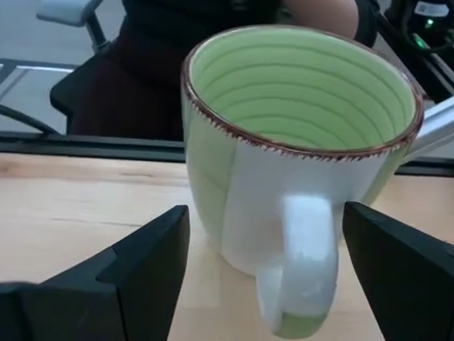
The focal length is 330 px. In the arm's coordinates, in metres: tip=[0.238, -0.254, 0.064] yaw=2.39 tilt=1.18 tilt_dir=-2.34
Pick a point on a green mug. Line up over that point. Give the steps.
Green mug: pixel (298, 157)
Where the gripper would land: (249, 315)
Error right in the picture ≈ 0.008 m
Error up in the picture ≈ 0.009 m
Picture right, in the arm's axes = (cos(yaw), sin(yaw)) = (cos(2.39), sin(2.39)) = (-0.731, 0.683)
Picture up, in the arm's axes = (-sin(yaw), cos(yaw)) = (-0.683, -0.731)
Move = error right * picture right + error up * picture up = 0.008 * (-0.731, 0.683) + 0.009 * (-0.683, -0.731) = (-0.012, -0.001) m
Target = tip + move = (0.238, -0.254) + (-0.012, -0.001) = (0.226, -0.255) m
Length of the move = sqrt((-0.012)^2 + (-0.001)^2) = 0.012 m
Lined up already (within 0.02 m)? 0.012 < 0.02, so yes
